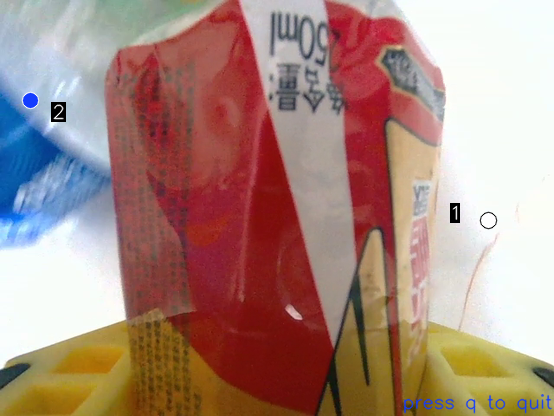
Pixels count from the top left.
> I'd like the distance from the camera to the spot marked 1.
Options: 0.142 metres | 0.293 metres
0.142 metres
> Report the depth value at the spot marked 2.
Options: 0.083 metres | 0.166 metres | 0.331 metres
0.083 metres
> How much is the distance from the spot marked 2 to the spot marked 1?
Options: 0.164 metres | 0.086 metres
0.164 metres
